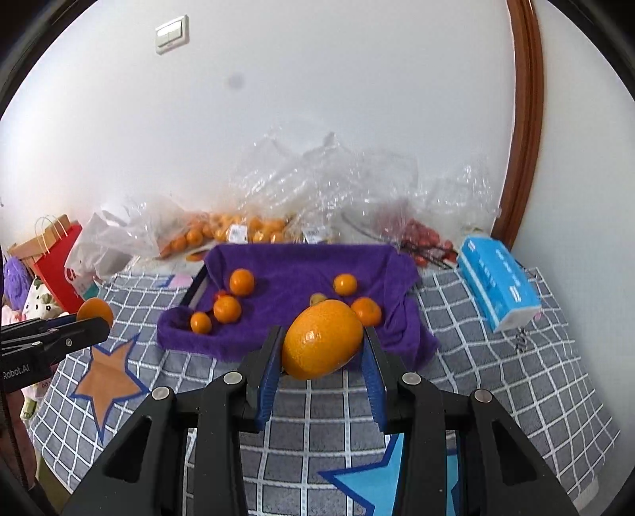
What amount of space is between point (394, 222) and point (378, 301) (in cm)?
14.2

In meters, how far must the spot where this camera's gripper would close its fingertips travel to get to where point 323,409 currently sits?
0.158

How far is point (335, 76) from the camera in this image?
1.197ft

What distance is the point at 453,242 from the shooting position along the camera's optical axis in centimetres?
44.3

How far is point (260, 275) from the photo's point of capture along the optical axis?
16.00 inches

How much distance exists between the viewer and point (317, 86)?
0.380 metres

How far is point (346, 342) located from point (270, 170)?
1.370ft

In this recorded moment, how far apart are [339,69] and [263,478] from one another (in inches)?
24.55

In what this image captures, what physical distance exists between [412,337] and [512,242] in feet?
1.606

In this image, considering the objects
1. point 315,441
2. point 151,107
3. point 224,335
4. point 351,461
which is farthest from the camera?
point 151,107

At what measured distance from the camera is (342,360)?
0.101 meters

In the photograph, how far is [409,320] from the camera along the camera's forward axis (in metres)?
0.289

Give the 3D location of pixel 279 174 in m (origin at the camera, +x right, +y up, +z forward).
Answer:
(-0.081, 0.186, 0.448)

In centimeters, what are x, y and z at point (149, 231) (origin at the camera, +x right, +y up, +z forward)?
(-32.5, 7.5, 37.7)

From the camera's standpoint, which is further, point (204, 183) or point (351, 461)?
point (204, 183)

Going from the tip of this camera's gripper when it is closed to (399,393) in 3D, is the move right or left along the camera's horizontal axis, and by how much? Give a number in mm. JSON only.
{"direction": "right", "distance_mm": 25}

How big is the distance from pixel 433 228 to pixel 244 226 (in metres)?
0.382

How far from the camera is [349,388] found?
0.841 feet

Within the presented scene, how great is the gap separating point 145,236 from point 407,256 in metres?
0.479

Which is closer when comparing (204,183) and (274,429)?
(274,429)

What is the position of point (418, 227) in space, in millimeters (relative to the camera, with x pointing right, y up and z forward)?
(193, 86, 457)

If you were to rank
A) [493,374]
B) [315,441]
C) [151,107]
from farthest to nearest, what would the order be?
1. [151,107]
2. [493,374]
3. [315,441]

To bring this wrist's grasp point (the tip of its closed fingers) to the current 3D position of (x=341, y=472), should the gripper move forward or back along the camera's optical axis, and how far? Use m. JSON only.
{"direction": "forward", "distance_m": 0.048}

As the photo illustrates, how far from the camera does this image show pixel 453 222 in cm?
45.2

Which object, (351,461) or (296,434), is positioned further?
(296,434)

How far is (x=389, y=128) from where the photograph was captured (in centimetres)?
42.7

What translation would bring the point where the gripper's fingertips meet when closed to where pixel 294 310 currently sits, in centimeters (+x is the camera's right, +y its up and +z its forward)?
(-4.0, -2.1, 21.8)
